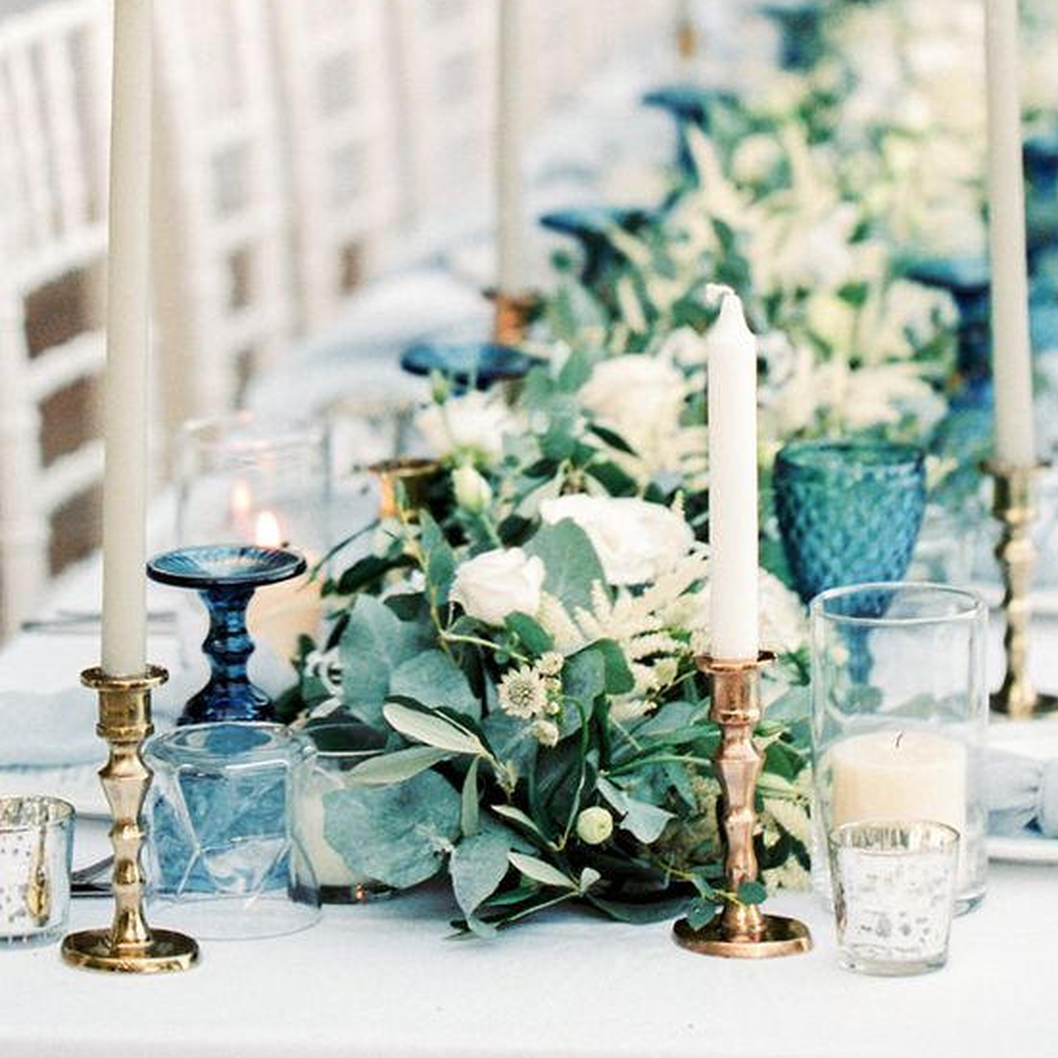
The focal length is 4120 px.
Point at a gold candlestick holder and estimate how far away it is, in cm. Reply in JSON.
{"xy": [127, 834], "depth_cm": 192.0}
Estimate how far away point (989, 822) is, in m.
2.06
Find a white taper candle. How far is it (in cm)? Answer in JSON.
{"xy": [734, 479], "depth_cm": 187.6}
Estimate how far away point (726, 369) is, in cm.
187.1
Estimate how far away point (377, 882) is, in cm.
199.1
